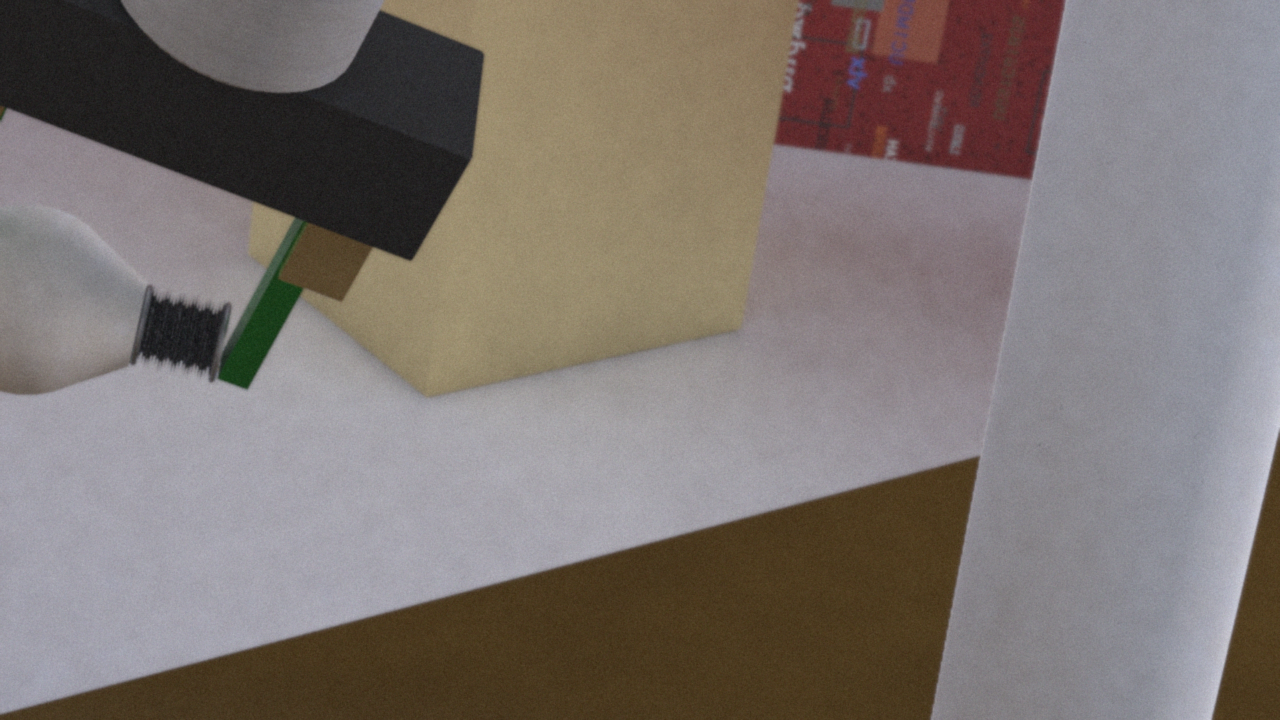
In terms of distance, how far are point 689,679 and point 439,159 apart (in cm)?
41.8

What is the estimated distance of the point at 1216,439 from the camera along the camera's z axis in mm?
716

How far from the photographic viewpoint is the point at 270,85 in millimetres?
826

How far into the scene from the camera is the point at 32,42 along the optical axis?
0.829 metres

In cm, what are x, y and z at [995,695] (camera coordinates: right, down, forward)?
(8.6, 8.1, 75.6)

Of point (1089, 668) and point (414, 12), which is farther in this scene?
point (414, 12)

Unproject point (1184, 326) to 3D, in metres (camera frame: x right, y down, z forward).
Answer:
(0.123, -0.008, 0.701)

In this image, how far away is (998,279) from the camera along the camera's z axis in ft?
10.604

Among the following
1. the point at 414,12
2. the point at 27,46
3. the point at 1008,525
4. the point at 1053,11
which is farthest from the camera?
the point at 1053,11

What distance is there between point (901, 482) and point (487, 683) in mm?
270

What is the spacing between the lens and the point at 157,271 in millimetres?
2971

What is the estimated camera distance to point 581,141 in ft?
9.154

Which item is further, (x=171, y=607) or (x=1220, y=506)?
(x=171, y=607)

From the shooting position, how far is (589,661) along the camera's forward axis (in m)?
1.223

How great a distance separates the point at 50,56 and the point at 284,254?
102 millimetres

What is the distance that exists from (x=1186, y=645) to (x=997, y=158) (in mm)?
2760

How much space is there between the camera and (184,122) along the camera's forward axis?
846 mm
